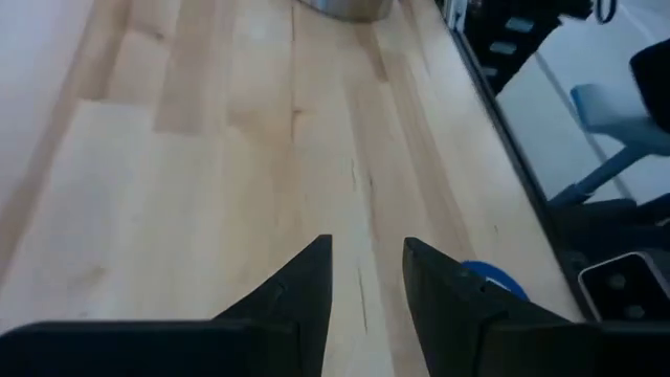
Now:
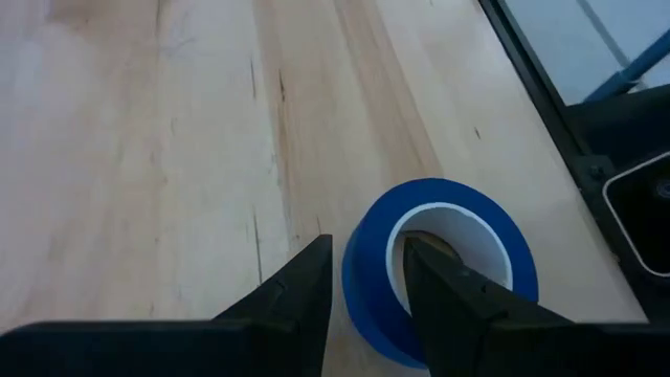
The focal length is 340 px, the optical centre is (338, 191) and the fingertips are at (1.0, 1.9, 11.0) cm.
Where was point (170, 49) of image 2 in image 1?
[300, 147]
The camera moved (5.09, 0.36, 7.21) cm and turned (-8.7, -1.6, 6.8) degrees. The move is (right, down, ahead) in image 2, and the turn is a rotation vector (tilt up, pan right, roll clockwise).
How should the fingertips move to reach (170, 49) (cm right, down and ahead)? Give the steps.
Match in image 1: (300, 147)
Lens distortion: small
Corrected for the turn = (300, 147) rotated by (8.7, 1.6, -6.8) degrees = (300, 98)
Parallax in x = 300 - 170 = 130 px
Pixels from centre = 300 - 338 = -38 px
Depth = (focal length × move right - pixels from centre × move ahead) / parallax = (340 × 5.09 - (-38) × 7.21) / 130 = (1730.6 - (-273.98)) / 130 = 2004.58 / 130 = 15.4 cm
Right of the camera = (x - centre x) × depth / focal length = (170 - 338) × 15.4 / 340 = -7.6 cm
Down from the camera = (y - centre y) × depth / focal length = (49 - 191) × 15.4 / 340 = -6.4 cm
Offset = (right, down, depth) - fingertips = (-7.6, -6.4, 15.4) - (1.0, 1.9, 11.0) = (-8.6, -8.3, 4.4) cm
Between the fingers? no
